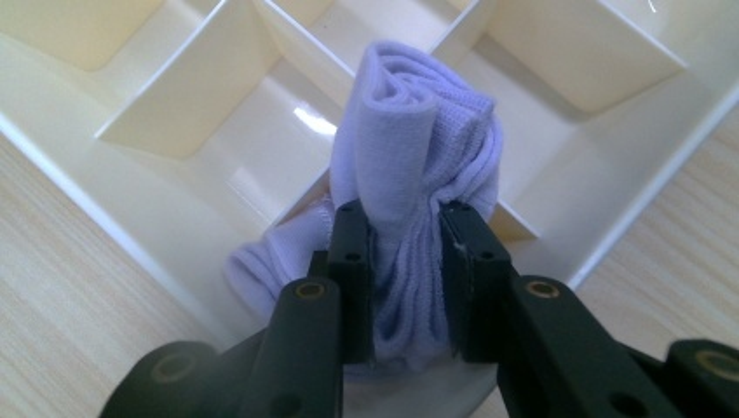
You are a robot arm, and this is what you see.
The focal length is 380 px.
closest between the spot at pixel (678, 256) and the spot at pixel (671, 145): The spot at pixel (671, 145)
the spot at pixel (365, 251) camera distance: 77 mm
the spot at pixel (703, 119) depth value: 78 mm
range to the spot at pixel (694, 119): 81 mm
